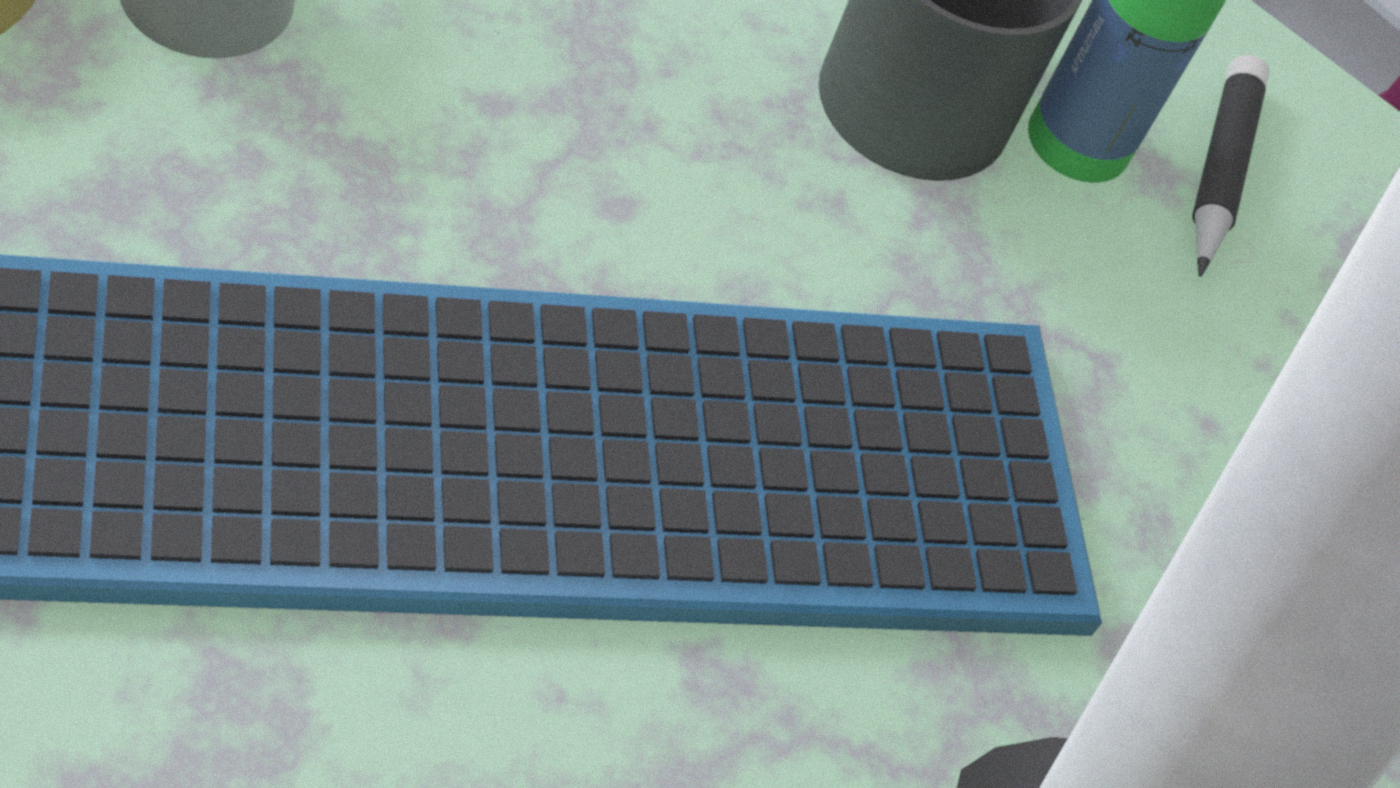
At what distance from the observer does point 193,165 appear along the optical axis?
0.853 meters

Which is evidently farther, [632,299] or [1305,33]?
[1305,33]

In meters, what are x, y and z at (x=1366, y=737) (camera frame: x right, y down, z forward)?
(0.138, 0.071, 0.477)

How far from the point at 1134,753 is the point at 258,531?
1.107 feet

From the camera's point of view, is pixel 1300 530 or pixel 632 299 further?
pixel 632 299

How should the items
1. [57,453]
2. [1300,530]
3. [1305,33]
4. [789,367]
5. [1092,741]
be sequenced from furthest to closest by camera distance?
[1305,33] → [789,367] → [57,453] → [1092,741] → [1300,530]

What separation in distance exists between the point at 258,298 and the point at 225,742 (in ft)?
0.535

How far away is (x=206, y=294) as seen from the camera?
0.802 meters

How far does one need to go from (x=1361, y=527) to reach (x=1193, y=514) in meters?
0.450

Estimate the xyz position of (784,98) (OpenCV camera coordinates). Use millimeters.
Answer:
(35, -121, 943)

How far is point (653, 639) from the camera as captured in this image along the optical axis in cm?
78.6

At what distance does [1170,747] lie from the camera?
50.8 cm

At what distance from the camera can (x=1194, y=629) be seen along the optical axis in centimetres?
48.4

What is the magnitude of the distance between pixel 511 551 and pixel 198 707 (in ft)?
0.374

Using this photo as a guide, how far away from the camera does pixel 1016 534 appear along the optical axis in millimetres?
825

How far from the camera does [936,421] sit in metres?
0.846

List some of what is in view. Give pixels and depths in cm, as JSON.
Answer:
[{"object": "marker", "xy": [1228, 155], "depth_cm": 96.0}]

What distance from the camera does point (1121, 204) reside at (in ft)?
3.131
